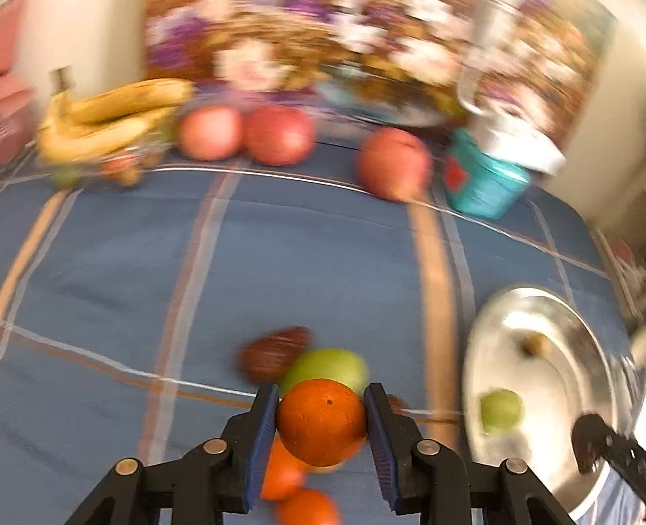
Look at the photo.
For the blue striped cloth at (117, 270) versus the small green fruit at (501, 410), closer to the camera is the small green fruit.
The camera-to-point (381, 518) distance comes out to 141mm.
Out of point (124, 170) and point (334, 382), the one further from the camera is point (124, 170).
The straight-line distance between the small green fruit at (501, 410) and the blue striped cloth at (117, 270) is 322mm.
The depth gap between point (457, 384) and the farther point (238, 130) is 89mm.
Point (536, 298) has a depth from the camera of 241mm.
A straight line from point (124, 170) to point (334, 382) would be 296mm long.
